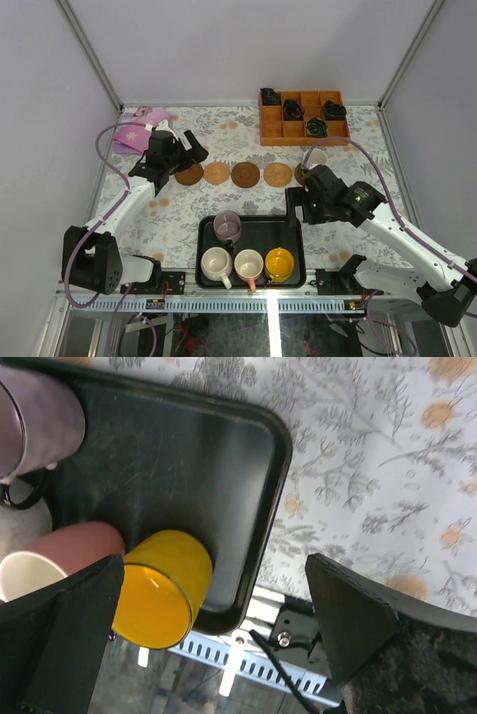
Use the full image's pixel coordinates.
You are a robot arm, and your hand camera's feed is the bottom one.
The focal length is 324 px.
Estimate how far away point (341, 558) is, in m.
0.309
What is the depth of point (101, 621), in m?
0.120
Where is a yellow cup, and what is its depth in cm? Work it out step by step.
Position in the image: (162, 589)
Endpoints: (145, 647), (178, 530)
Size in the image = sqrt((178 - 145)**2 + (647 - 530)**2) = 122 px
Real size ~ 11.3 cm
Depth = focal length * real size / size in the image = 324 * 11.3 / 122 = 30.0 cm
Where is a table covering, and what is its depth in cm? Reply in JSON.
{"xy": [362, 442], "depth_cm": 26.9}
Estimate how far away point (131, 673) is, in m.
0.437
